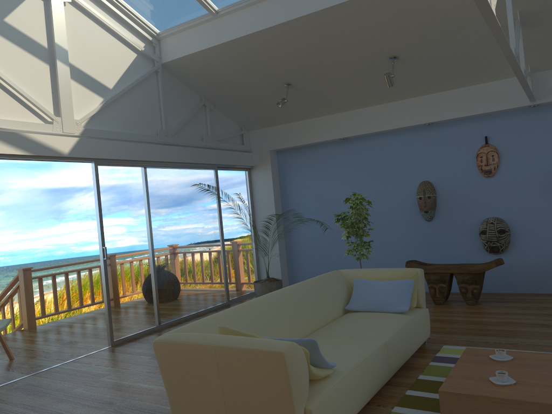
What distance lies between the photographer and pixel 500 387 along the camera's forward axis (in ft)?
8.49

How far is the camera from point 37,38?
469 centimetres

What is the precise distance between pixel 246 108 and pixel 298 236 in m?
2.08

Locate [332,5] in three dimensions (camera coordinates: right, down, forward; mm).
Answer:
(560, -2003, 4756)

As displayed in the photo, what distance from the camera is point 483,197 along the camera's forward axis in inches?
234

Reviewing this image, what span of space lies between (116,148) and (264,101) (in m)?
2.26

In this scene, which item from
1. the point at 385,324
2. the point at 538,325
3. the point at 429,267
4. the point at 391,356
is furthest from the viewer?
the point at 429,267

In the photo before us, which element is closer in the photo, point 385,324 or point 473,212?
point 385,324

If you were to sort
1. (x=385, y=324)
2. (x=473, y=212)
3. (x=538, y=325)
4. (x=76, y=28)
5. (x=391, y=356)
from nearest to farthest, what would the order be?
1. (x=391, y=356)
2. (x=385, y=324)
3. (x=538, y=325)
4. (x=76, y=28)
5. (x=473, y=212)

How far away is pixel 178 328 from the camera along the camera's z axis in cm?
278

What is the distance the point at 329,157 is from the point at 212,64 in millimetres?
2200

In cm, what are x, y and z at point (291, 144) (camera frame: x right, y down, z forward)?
(23, -94, 715)

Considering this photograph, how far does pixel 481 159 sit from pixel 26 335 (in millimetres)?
6122

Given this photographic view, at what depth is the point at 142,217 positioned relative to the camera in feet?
18.3

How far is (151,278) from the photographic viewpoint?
563 centimetres

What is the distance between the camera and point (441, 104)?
598cm

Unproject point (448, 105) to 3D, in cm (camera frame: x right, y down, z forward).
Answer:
(214, -126, 594)

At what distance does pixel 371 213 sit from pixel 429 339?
8.90ft

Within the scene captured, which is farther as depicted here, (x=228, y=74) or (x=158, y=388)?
(x=228, y=74)

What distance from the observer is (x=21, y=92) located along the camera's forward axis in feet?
14.6

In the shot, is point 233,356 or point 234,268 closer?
point 233,356

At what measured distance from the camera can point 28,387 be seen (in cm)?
398

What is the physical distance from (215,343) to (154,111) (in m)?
4.14
